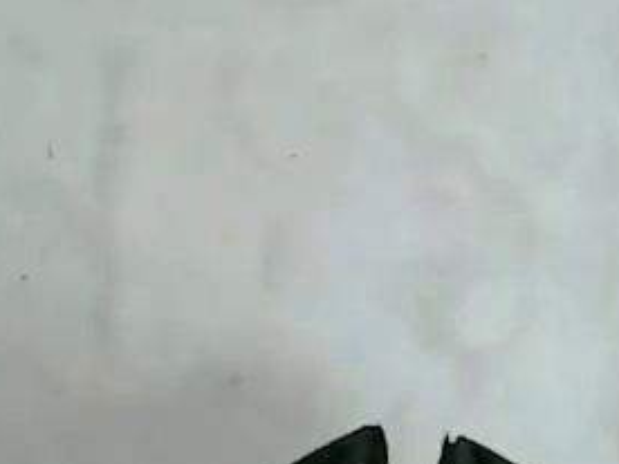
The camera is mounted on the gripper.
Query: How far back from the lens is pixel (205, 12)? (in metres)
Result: It's 0.192 metres away.
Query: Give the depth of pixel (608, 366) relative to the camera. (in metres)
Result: The depth is 0.174 metres.
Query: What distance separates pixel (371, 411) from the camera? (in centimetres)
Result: I'd say 16.8 centimetres.
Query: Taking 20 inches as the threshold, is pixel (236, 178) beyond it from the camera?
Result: no
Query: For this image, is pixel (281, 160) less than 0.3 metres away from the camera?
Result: yes
